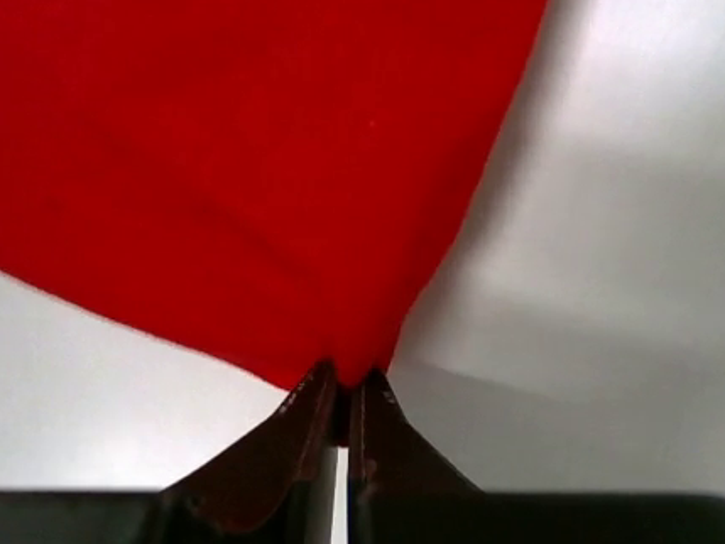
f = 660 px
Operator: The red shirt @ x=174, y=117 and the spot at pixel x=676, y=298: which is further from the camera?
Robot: The red shirt @ x=174, y=117
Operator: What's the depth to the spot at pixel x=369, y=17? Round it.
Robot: 0.13 meters
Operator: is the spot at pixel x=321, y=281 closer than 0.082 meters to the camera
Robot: No
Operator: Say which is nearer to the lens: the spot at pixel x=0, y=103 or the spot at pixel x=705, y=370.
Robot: The spot at pixel x=705, y=370
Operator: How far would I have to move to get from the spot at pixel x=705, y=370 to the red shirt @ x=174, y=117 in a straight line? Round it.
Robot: 0.13 meters
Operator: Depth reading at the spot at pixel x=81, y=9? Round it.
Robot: 0.17 meters
